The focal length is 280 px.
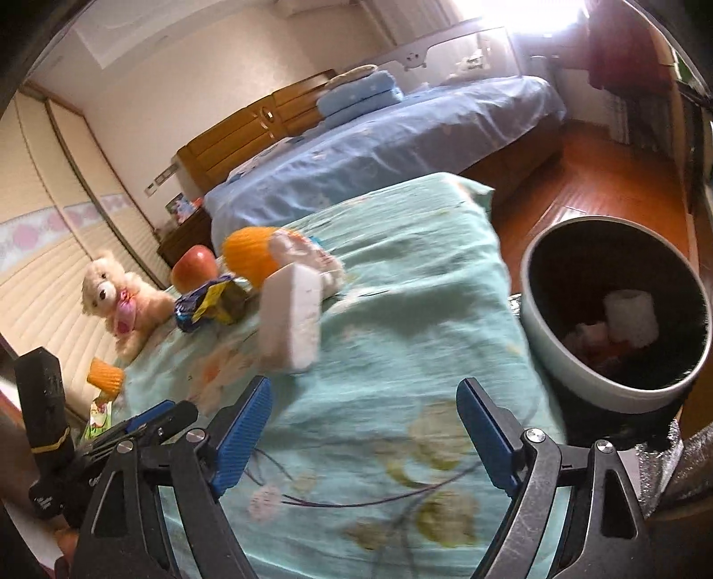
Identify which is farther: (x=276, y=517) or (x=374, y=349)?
(x=374, y=349)

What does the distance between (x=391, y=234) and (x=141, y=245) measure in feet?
6.619

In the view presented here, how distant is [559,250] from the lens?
0.727 ft

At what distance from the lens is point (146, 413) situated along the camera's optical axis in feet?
0.596

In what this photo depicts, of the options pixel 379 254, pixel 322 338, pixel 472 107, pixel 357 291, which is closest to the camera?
pixel 322 338

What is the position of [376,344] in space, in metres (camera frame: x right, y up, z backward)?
(0.010, -0.027, -0.191)

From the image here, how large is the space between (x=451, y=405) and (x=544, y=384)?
0.071 metres

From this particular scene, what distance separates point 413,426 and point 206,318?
322mm

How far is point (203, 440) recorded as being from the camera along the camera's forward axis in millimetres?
69

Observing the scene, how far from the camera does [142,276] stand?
1.339m

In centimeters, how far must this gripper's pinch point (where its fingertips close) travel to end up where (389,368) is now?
4.7

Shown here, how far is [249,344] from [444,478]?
216mm

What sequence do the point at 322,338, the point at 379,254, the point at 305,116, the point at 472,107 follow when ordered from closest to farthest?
1. the point at 322,338
2. the point at 379,254
3. the point at 472,107
4. the point at 305,116

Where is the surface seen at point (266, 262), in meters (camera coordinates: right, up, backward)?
(-0.086, 0.038, -0.236)

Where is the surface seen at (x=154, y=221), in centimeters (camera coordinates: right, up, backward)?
(-182.1, 73.9, -182.5)

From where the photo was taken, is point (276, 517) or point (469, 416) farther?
point (276, 517)

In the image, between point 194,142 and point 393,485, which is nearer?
point 393,485

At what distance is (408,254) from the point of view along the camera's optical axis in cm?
24.7

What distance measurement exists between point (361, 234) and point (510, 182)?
976 millimetres

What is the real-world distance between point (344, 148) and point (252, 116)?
2.066 metres

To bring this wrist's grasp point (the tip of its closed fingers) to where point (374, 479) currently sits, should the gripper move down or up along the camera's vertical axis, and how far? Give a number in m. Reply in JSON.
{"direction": "down", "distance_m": 0.056}

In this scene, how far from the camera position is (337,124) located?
1476 millimetres

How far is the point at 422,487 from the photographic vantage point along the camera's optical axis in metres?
0.110

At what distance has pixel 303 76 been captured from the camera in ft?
6.412

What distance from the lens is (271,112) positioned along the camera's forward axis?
1.952 metres

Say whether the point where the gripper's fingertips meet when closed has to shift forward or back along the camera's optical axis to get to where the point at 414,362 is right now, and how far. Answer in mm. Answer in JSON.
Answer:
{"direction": "forward", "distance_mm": 39}

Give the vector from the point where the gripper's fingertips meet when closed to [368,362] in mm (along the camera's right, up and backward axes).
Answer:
(3, -2, -55)
